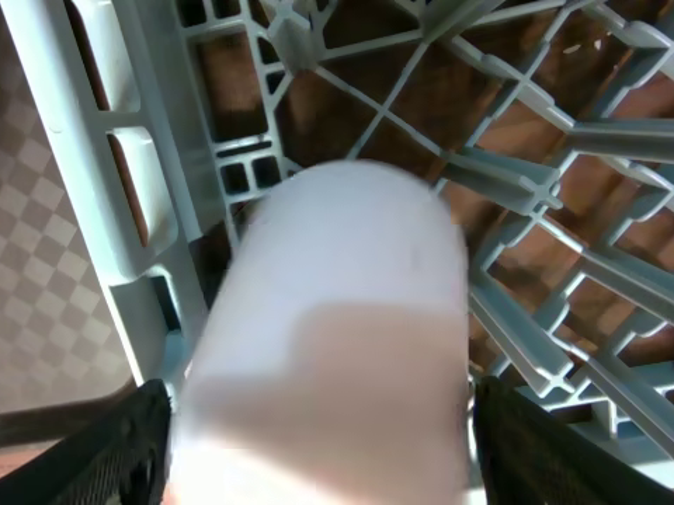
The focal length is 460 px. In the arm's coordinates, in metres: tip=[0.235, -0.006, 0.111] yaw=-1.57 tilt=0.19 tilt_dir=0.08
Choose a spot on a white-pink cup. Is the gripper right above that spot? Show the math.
White-pink cup: pixel (344, 281)
Where the gripper would land: (317, 263)
Gap right in the image ≈ 0.007 m
Gap up in the image ≈ 0.029 m (as if seen from straight overhead; perspective puts the point's pixel below the landing spot)
Image right, in the arm's axes = (cos(yaw), sin(yaw)) = (cos(-1.57), sin(-1.57)) = (0.001, -1.000)
Image up, in the arm's axes = (-sin(yaw), cos(yaw)) = (1.000, 0.001)
Move = gap right × image right + gap up × image up = 0.007 × (0.001, -1.000) + 0.029 × (1.000, 0.001) = (0.029, -0.007) m
New position = tip + move = (0.235, -0.006) + (0.029, -0.007) = (0.264, -0.013) m
Length of the move = √(0.029² + (-0.007)²) = 0.030 m
Lined up (within 0.02 m)? 0.030 ≥ 0.02, so no
